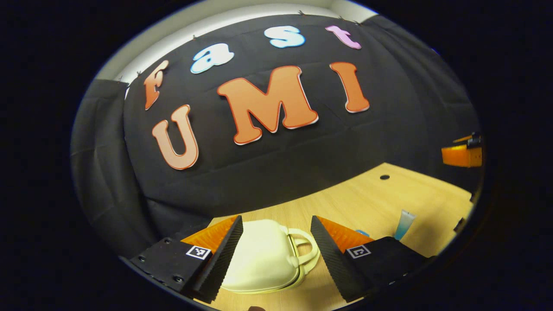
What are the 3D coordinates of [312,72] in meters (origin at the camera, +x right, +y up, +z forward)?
(0.151, 0.403, 0.458)

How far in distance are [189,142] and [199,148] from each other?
0.067 metres

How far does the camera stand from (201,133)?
1.867 feet

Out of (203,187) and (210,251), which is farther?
(203,187)

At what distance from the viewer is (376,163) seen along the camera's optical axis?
0.574 metres

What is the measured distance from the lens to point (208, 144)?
1.925ft

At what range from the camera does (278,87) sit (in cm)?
48.2

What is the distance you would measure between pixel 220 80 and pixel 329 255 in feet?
2.255

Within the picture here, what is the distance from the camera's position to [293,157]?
60.7 centimetres

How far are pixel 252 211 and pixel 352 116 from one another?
765 mm

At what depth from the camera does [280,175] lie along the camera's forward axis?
0.651 m

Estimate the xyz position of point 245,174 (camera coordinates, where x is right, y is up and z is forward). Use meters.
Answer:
(-0.146, -0.088, 0.651)

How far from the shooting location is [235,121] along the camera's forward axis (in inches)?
21.51

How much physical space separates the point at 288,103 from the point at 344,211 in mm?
536

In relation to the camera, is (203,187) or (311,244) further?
(203,187)

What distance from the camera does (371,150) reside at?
55.0cm

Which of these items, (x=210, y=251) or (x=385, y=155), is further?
(x=385, y=155)

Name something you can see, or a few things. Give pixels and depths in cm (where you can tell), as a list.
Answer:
- small cream suitcase (263, 257): 23.9 cm
- wooden table (389, 194): 37.2 cm
- pale blue skin care tube (404, 224)
